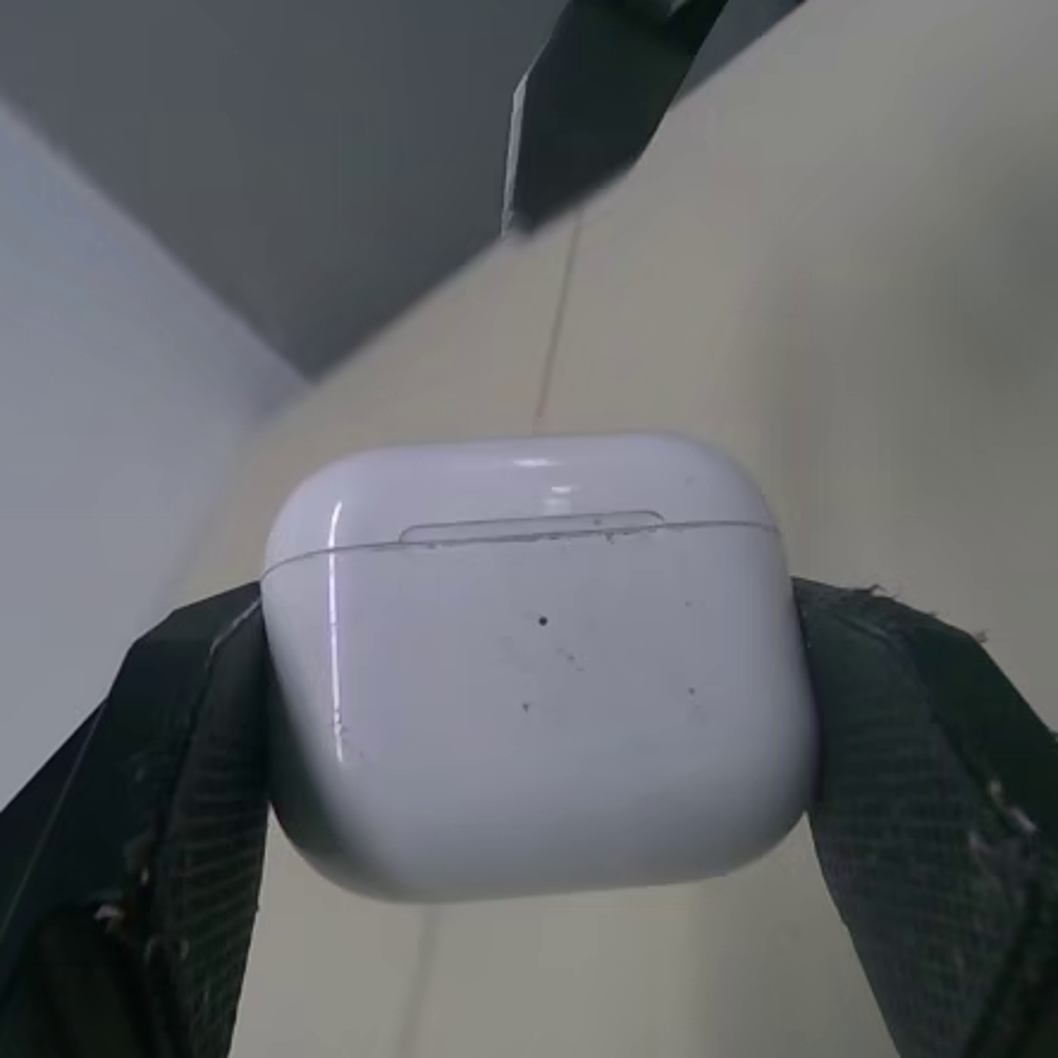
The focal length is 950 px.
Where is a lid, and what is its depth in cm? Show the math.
Location: (529, 486)
Edge pixels: (280, 512), (747, 475)
Apparent size = sqrt((747 - 280)^2 + (512 - 475)^2) = 468 px
Actual size ≈ 4.6 cm
Distance = focal length * actual size / apparent size = 950 * 4.6 / 468 = 9.3 cm
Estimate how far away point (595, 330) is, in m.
0.49
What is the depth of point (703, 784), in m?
0.08
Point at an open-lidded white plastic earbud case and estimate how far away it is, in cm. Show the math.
Location: (538, 638)
Edge pixels: (277, 684), (801, 646)
Apparent size = sqrt((801 - 277)^2 + (684 - 646)^2) = 525 px
Actual size ≈ 4.8 cm
Distance = focal length * actual size / apparent size = 950 * 4.8 / 525 = 8.7 cm
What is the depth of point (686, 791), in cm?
8.0
